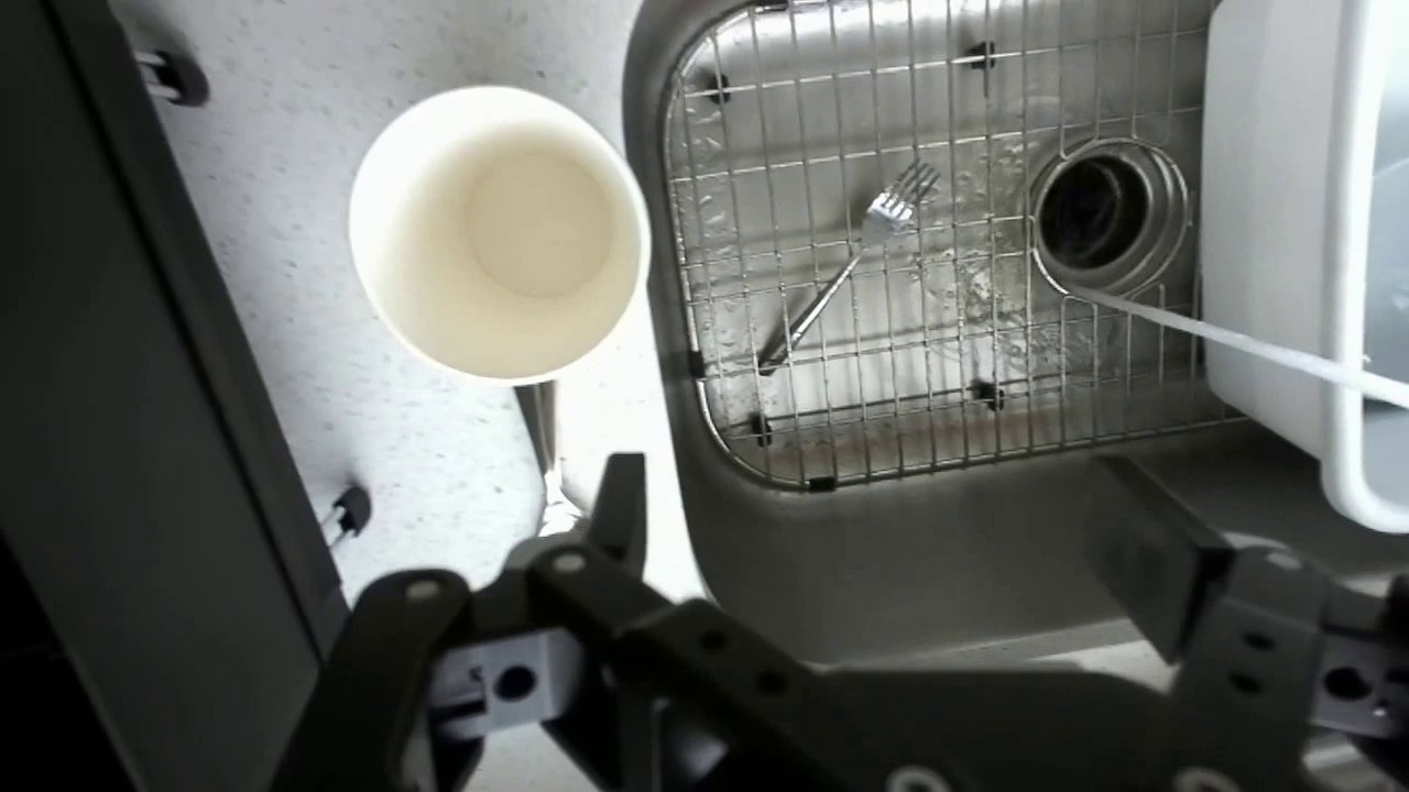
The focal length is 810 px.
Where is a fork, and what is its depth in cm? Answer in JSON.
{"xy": [893, 207], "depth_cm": 57.2}
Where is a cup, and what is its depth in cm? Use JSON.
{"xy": [497, 212], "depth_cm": 35.3}
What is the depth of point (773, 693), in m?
0.084
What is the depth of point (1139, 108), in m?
0.594
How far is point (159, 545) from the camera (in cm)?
23.6
